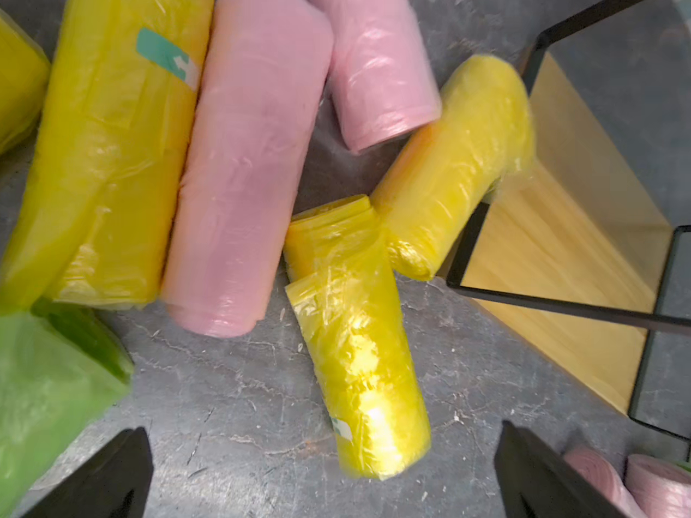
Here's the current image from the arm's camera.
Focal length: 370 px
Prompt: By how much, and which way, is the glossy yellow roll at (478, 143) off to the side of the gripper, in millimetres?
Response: Right: 93 millimetres

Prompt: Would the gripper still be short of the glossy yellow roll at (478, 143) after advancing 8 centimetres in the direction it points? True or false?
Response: True

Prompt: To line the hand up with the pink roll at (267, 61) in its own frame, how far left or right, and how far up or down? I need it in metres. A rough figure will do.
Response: Left: 0.02 metres, up: 0.08 metres

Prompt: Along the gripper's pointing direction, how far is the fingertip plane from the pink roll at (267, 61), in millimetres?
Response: About 111 millimetres

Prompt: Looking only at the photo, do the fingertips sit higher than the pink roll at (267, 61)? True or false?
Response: False

